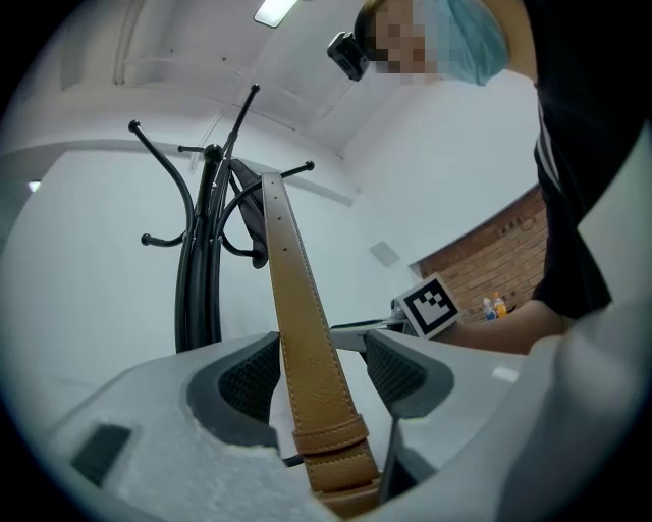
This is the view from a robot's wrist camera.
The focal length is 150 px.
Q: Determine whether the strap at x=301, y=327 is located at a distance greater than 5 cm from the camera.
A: yes
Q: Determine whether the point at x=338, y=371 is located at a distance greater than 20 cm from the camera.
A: no
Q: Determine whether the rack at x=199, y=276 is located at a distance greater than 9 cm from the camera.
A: yes
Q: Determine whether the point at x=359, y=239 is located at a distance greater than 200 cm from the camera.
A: no
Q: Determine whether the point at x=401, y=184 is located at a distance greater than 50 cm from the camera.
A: yes
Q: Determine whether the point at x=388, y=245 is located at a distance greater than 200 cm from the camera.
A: no
